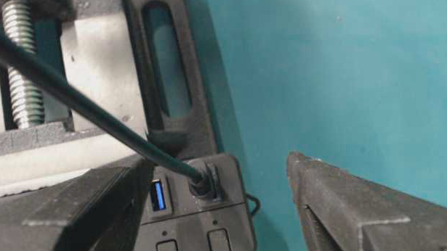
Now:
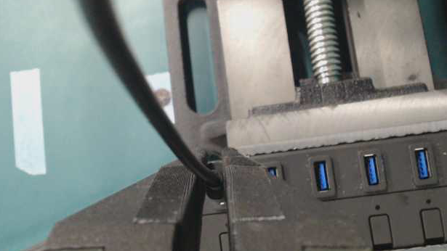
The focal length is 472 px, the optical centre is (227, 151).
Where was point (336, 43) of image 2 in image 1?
[37, 88]
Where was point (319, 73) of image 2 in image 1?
[18, 119]
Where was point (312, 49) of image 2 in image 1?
[12, 94]
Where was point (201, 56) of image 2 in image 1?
out of view
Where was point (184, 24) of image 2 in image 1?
out of view
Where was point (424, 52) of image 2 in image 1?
[137, 93]
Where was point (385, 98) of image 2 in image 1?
[73, 141]
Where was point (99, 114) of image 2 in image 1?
out of view
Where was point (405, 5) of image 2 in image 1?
[119, 48]
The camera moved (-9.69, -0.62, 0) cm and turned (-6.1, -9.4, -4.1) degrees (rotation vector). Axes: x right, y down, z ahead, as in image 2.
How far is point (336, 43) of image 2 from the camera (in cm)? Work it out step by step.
Same point in image 1: (37, 88)
Lens distortion: small
Without the rotation = (37, 88) rotated by (6.1, 9.4, 4.1) degrees = (126, 30)
Shift in x = 126 − 336 = -210 px
Pixels from centre = 126 − 227 = -101 px
Depth = (focal length × move right − pixels from centre × move ahead) / shift = (472 × (-9.69) − (-101) × 0) / (-210) = (-4573.68 − 0) / (-210) = -4573.68 / (-210) = 21.8 cm
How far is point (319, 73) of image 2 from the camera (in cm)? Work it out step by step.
Same point in image 1: (18, 119)
Lens distortion: small
Without the rotation = (18, 119) rotated by (6.1, 9.4, 4.1) degrees = (107, 59)
Shift in x = 107 − 319 = -212 px
Pixels from centre = 107 − 227 = -120 px
Depth = (focal length × move right − pixels from centre × move ahead) / shift = (472 × (-9.69) − (-120) × 0) / (-212) = (-4573.68 − 0) / (-212) = -4573.68 / (-212) = 21.6 cm
